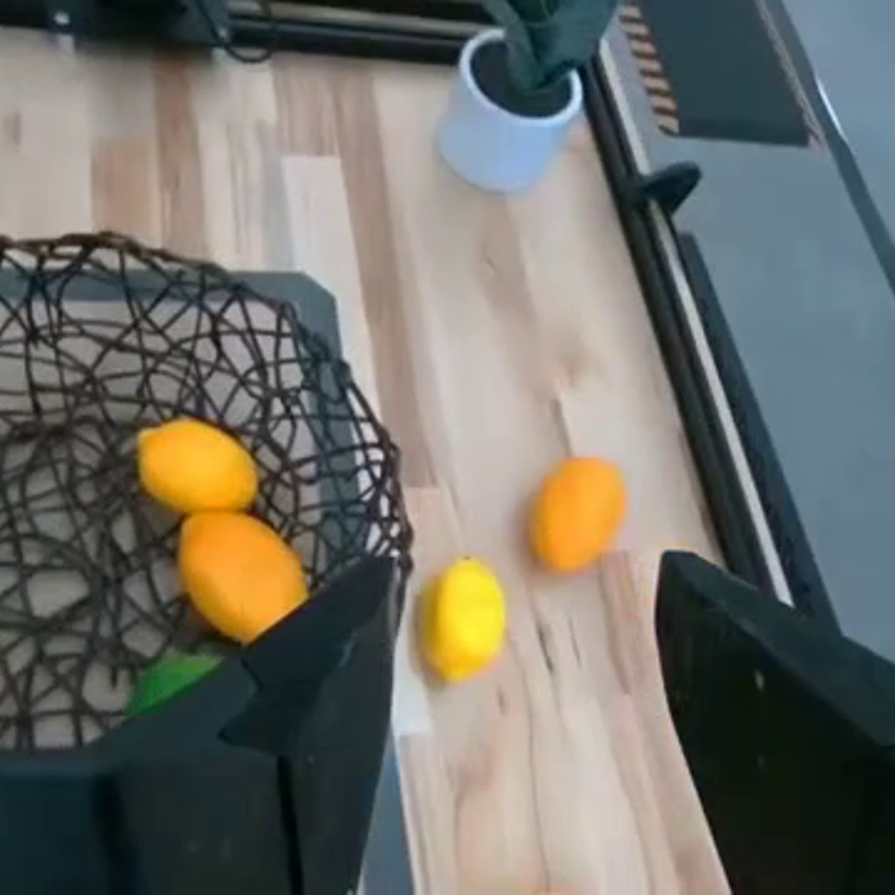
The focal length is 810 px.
Write the position of the small yellow lemon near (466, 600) relative to the camera as x, y, z, in inches, using the axes x forward, y right, z up. 18.1, 0.4, -3.3
